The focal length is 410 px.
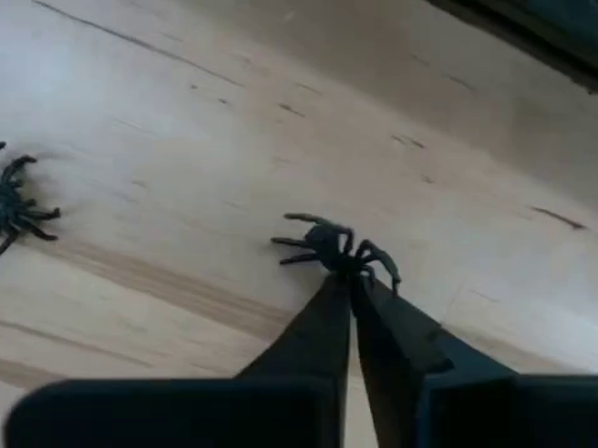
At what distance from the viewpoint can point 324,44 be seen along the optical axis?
0.09 m

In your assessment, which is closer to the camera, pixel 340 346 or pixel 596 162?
pixel 340 346

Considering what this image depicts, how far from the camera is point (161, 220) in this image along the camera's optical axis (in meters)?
0.10

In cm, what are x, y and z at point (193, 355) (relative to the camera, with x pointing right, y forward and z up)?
(-3.0, 11.6, -3.7)

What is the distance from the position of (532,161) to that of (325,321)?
67mm

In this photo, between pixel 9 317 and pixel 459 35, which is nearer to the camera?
pixel 459 35

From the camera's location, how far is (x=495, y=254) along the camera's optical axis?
106 millimetres

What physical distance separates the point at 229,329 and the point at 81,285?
0.04m

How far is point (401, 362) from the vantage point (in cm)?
6.6

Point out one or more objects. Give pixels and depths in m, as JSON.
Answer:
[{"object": "black spider", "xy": [335, 250], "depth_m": 0.106}]

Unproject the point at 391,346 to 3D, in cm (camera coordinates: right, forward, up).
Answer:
(1.6, 7.0, -2.1)

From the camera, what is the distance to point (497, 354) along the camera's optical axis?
0.11m

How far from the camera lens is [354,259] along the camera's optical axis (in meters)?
0.11

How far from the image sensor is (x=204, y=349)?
0.12m

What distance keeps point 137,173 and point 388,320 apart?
0.07 meters

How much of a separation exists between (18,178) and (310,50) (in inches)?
3.08

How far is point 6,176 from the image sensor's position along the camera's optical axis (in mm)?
101

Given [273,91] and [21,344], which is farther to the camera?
[21,344]
